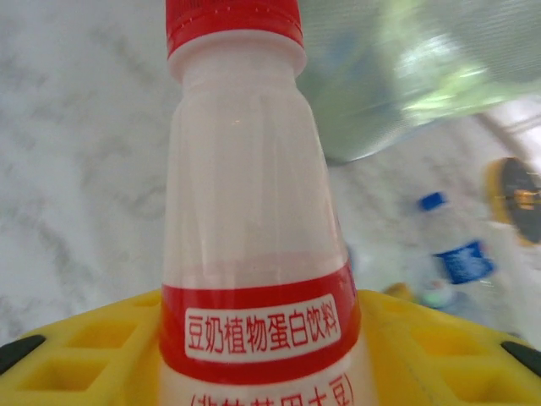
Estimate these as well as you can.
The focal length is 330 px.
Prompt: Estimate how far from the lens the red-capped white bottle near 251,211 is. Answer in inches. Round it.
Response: about 2 in

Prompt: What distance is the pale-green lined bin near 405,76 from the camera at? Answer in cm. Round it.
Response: about 21 cm

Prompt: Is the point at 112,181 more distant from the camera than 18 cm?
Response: yep

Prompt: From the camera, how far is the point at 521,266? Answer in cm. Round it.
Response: about 43 cm

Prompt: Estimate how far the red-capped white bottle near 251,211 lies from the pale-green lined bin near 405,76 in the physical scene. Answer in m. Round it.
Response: about 0.20 m

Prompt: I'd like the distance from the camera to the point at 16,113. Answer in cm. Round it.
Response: about 25 cm

